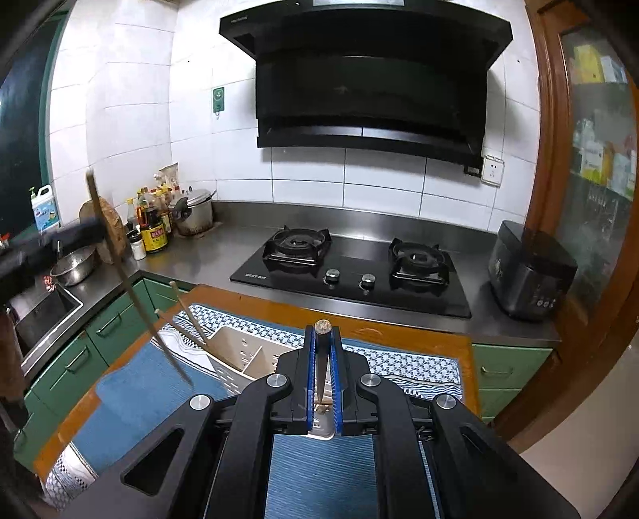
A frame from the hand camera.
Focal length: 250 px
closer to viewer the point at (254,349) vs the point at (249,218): The point at (254,349).
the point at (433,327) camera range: 0.57 metres.
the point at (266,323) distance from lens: 0.56 metres.
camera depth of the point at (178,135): 1.03 metres.
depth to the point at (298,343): 0.50 metres.
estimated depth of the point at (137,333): 0.81 metres.
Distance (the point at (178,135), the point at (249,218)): 0.65 metres.
